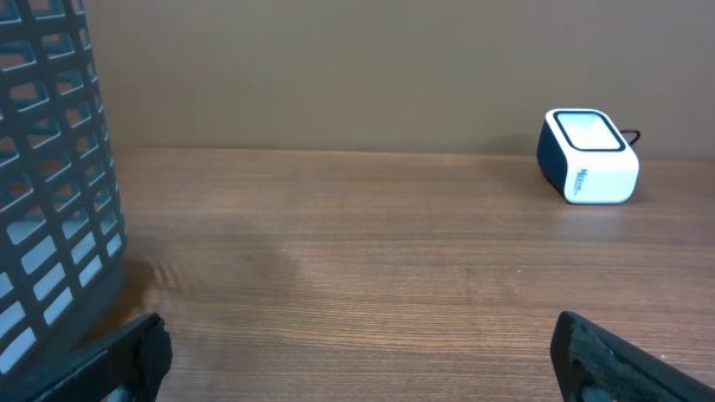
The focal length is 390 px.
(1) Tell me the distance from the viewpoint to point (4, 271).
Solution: approximately 0.221 meters
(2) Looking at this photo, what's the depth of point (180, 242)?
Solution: approximately 0.414 meters
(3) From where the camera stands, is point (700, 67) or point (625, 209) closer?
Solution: point (625, 209)
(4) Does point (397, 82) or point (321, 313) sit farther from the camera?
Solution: point (397, 82)
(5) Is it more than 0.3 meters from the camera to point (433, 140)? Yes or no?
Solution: yes
